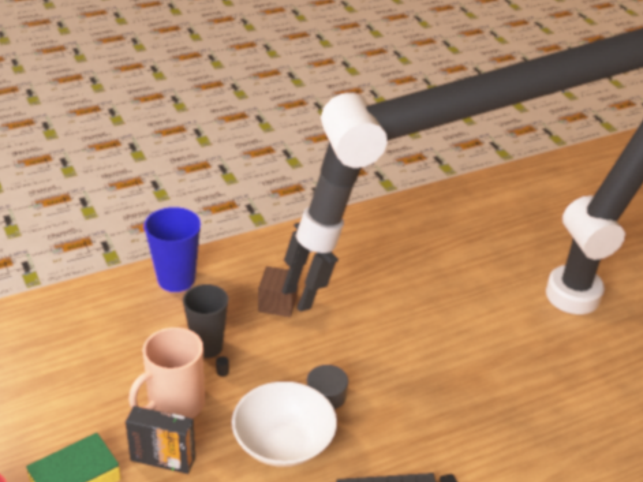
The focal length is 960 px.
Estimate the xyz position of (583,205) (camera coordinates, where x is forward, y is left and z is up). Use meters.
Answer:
(1.454, -0.398, 0.054)

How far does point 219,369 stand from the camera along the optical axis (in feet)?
4.531

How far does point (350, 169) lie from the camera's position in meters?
1.246

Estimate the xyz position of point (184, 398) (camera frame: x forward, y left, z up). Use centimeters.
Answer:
(129.5, 18.3, -21.1)

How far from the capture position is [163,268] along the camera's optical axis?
1484 mm

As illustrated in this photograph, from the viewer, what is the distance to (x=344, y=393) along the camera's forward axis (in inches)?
52.98

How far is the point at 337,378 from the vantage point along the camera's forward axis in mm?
1352

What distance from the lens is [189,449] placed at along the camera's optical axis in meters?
1.234

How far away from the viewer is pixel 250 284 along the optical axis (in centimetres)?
154.3

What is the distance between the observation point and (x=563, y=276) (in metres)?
1.526

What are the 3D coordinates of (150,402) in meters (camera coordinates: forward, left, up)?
(1.311, 0.232, -0.219)

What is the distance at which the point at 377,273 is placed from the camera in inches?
62.09
